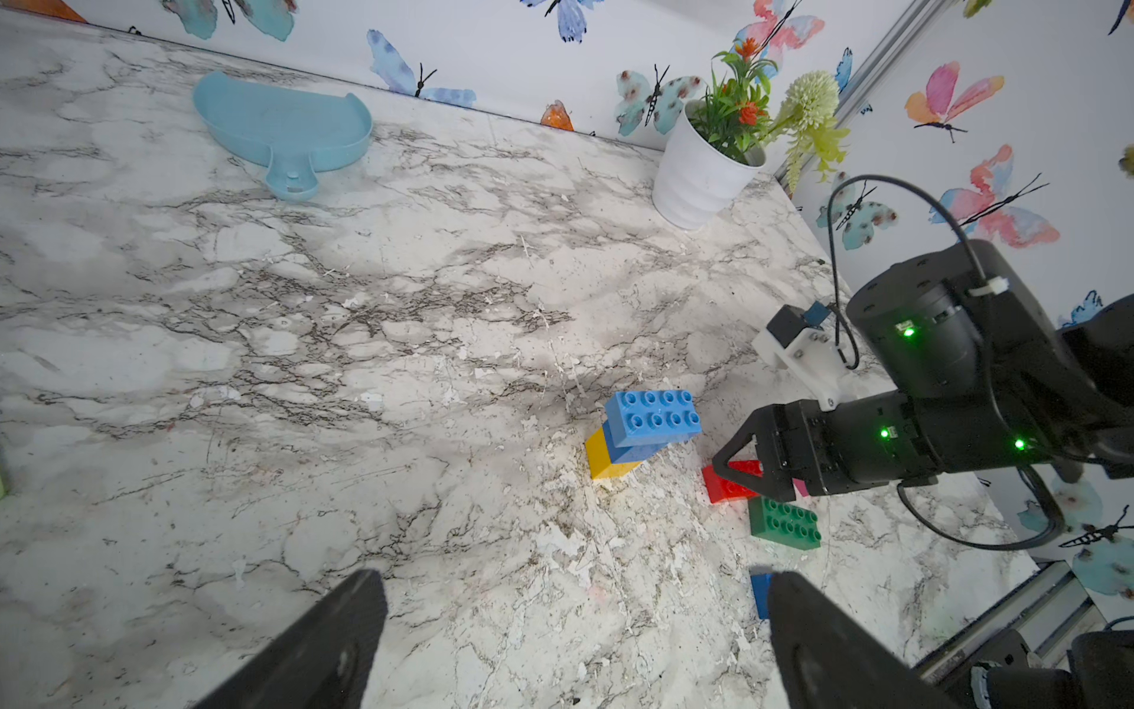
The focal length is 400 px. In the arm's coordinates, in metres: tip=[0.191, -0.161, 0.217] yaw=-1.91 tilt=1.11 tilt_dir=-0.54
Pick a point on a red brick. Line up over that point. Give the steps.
Red brick: at (724, 488)
Going straight down, the gripper lands at: (453, 628)
Offset right in the image ≈ 0.220 m
Offset up in the image ≈ 0.101 m
Image right, in the arm's axes = (cos(yaw), sin(yaw)) = (cos(-1.91), sin(-1.91)) = (-0.333, -0.943)
Image up, in the arm's axes = (-sin(yaw), cos(yaw)) = (0.943, -0.333)
Move = offset right · image right + offset up · image up = 0.220 · (-0.333, -0.943) + 0.101 · (0.943, -0.333) = (0.022, -0.241) m
Target = tip + move = (0.191, -0.161) + (0.022, -0.241) = (0.213, -0.402) m
Length of the move = √(0.022² + (-0.241)²) = 0.242 m
Lined up before moving (within 0.02 m)? 0.242 ≥ 0.02, so no
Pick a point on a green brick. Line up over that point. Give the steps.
Green brick: at (787, 521)
Going straight down, the gripper lands at: (453, 628)
Offset right in the image ≈ 0.282 m
Offset up in the image ≈ 0.079 m
Image right, in the arm's axes = (cos(yaw), sin(yaw)) = (cos(-1.91), sin(-1.91)) = (-0.333, -0.943)
Image up, in the arm's axes = (-sin(yaw), cos(yaw)) = (0.943, -0.333)
Move = offset right · image right + offset up · image up = 0.282 · (-0.333, -0.943) + 0.079 · (0.943, -0.333) = (-0.019, -0.292) m
Target = tip + move = (0.191, -0.161) + (-0.019, -0.292) = (0.172, -0.453) m
Length of the move = √((-0.019)² + (-0.292)²) = 0.293 m
Lined up before moving (within 0.02 m)? 0.293 ≥ 0.02, so no
